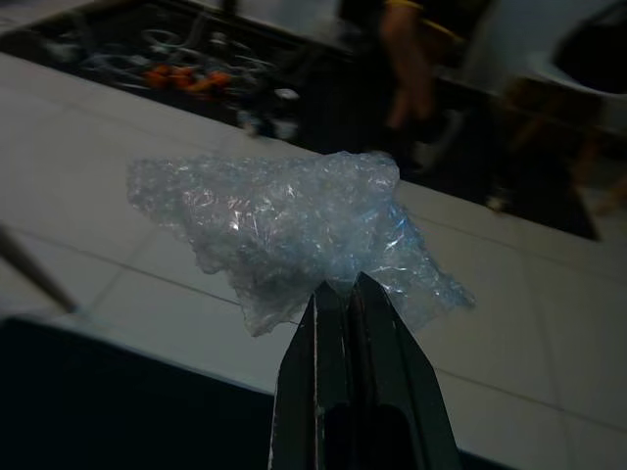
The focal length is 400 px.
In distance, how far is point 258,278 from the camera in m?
0.123

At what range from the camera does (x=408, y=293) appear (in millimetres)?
115

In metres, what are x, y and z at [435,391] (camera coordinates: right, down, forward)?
(0.023, 0.031, 0.076)

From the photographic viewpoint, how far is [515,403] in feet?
3.070

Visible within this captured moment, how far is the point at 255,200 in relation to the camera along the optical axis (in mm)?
121

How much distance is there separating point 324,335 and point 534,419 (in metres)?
1.064

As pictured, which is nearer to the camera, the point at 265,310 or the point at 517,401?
the point at 265,310

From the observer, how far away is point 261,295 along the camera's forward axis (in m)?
0.127

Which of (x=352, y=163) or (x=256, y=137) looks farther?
(x=256, y=137)

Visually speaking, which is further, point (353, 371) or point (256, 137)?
point (256, 137)

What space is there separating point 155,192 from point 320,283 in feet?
0.209

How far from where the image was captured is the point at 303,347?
8.1cm

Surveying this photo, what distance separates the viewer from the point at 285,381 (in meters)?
0.075

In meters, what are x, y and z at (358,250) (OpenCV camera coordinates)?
(0.013, 0.006, 0.115)

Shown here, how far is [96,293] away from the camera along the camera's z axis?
3.088 ft

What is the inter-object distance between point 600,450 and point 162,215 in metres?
1.150

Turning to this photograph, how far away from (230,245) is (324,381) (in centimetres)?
6.1
